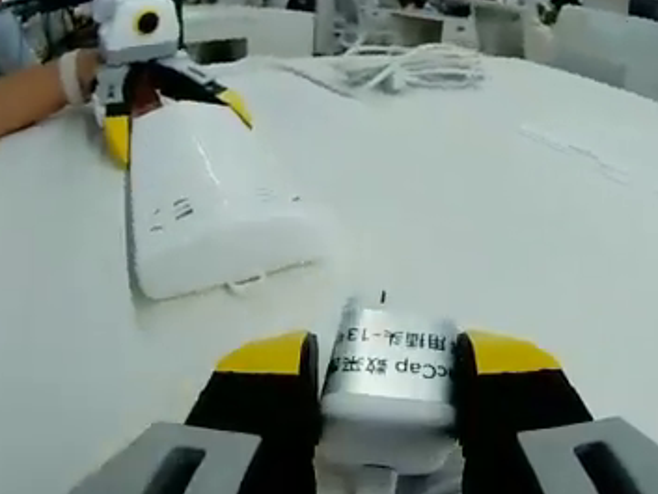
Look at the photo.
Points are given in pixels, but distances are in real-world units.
The estimated distance from the spot at pixel (x=336, y=196) to the spot at pixel (x=496, y=120) is 26.2 centimetres.
The spot at pixel (x=289, y=271) appears at a camera distance of 19.1 centimetres.
Of the pair the spot at pixel (x=468, y=368) and the spot at pixel (x=336, y=196), the one farther out is the spot at pixel (x=336, y=196).
For the spot at pixel (x=427, y=68) versus the spot at pixel (x=496, y=120), closer to the camera is the spot at pixel (x=496, y=120).
The segment joining the spot at pixel (x=347, y=21) and the spot at pixel (x=289, y=271) has a length of 383.3 centimetres.
The spot at pixel (x=468, y=368) and the spot at pixel (x=230, y=371) sit about 5.9 centimetres from each other.
The spot at pixel (x=347, y=21) has a depth from the camera of 334.9 centimetres.
Seen from the camera, the spot at pixel (x=230, y=371) lies at a depth of 9.4 centimetres.
